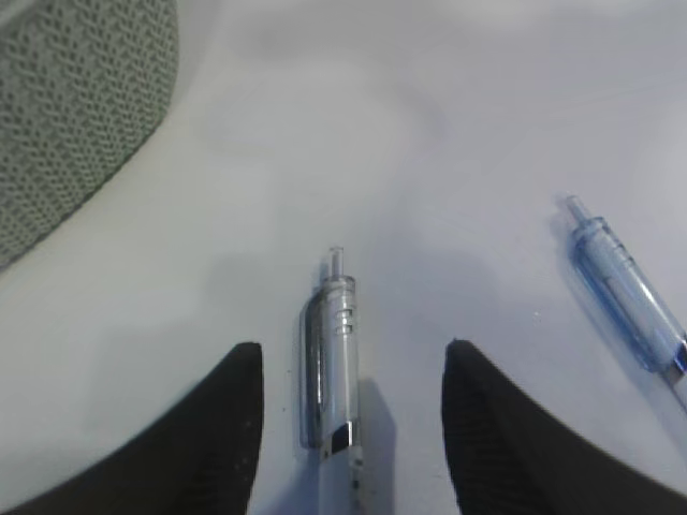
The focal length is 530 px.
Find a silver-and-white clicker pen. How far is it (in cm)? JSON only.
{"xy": [330, 418], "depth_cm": 14.2}
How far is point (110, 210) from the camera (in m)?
0.184
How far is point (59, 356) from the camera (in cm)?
15.9
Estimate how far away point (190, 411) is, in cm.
8.7
